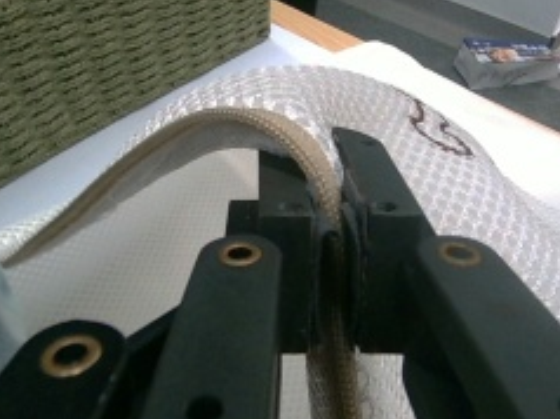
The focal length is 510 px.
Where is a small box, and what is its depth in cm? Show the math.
Position in the image: (495, 62)
Edge pixels: (455, 63), (558, 63)
Span in the image = 558 - 455 = 103 px
True span ≈ 29.6 cm
Distance = focal length * true span / span in the image = 510 * 29.6 / 103 = 146.6 cm
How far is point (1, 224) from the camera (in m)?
0.318
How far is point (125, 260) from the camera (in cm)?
23.6
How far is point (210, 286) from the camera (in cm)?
6.4
